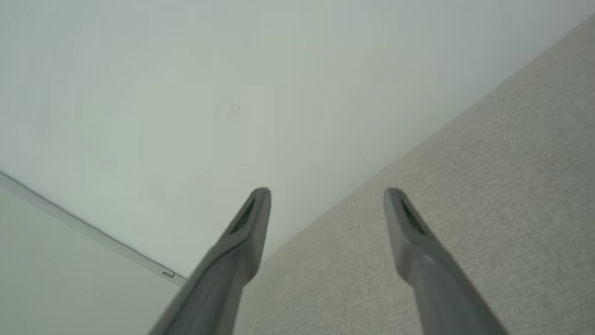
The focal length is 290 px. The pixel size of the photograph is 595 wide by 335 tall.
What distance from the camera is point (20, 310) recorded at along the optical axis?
70.8 cm

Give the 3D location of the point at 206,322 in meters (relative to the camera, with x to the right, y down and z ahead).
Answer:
(-0.020, 0.035, 0.063)

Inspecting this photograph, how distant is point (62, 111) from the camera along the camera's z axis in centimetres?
71.2

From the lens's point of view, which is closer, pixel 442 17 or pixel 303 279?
pixel 303 279

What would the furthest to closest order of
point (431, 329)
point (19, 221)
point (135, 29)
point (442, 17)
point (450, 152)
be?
1. point (19, 221)
2. point (135, 29)
3. point (442, 17)
4. point (450, 152)
5. point (431, 329)

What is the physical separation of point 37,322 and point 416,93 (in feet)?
3.413

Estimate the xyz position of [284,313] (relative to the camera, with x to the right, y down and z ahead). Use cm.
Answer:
(-1.7, 19.9, 38.0)

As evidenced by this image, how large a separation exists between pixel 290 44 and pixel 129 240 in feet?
2.626

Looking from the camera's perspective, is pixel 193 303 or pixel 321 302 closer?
pixel 193 303

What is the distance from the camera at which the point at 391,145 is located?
0.591m

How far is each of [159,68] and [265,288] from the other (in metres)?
0.489

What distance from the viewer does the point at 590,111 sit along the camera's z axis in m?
0.210

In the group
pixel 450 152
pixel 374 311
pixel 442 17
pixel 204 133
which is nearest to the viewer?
pixel 374 311

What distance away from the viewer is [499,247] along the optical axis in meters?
0.198

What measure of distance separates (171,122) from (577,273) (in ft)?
2.351

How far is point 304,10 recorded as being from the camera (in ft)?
1.655

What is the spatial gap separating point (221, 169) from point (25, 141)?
54.2cm

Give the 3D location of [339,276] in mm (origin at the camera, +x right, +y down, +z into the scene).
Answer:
(51, 133, 337)

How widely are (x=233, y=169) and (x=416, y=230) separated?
0.658 meters

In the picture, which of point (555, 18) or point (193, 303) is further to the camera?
point (555, 18)

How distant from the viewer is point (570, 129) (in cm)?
21.4

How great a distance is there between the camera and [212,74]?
600 millimetres

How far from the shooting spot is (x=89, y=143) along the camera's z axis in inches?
29.68
